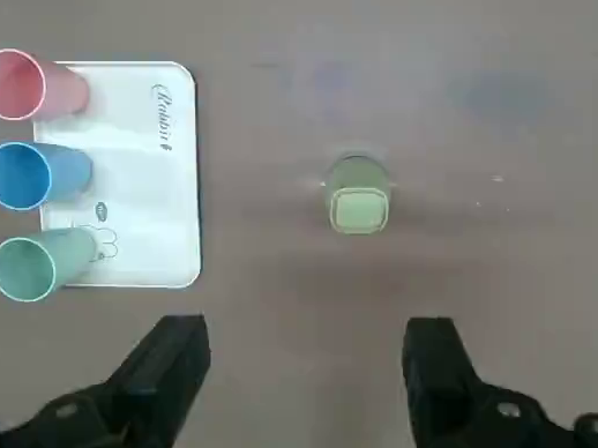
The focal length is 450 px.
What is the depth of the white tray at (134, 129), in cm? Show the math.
Physical span: about 30.5 cm
Edges: (112, 63), (120, 286)
Span in pixels = sqrt((120 - 112)^2 + (286 - 63)^2) = 223 px
Depth = focal length * physical span / span in pixels = 450 * 30.5 / 223 = 61.5 cm
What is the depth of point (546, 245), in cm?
60.1
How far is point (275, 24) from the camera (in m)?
0.574
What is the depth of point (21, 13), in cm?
58.3
